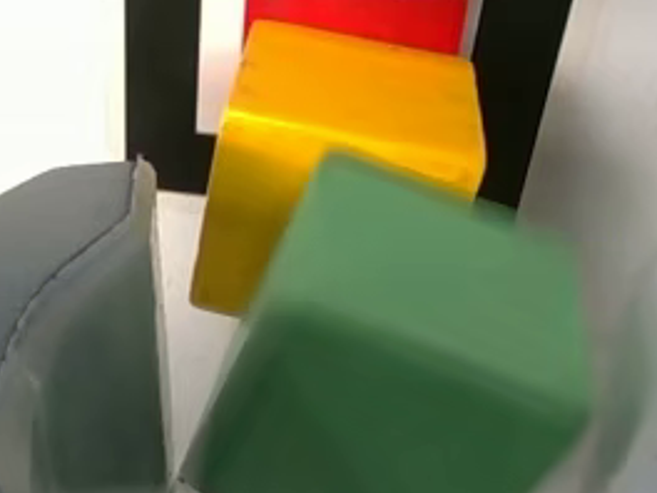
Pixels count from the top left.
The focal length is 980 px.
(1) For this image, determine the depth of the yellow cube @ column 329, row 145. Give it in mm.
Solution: 151 mm.
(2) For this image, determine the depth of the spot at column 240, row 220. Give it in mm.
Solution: 159 mm.
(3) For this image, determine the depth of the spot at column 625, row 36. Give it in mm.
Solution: 224 mm.
